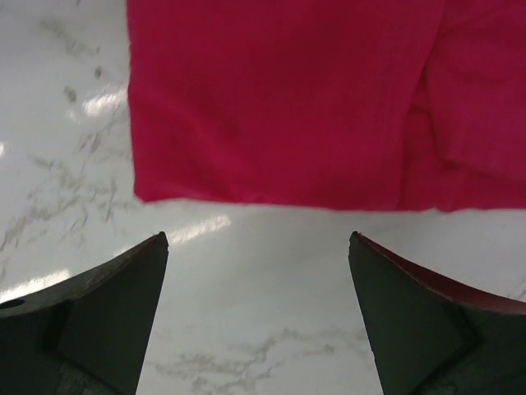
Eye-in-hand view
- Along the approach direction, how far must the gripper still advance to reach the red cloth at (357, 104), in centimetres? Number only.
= 8.8
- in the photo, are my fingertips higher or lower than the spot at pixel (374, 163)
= lower
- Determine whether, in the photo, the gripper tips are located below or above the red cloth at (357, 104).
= below
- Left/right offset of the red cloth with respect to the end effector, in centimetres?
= right by 6.1
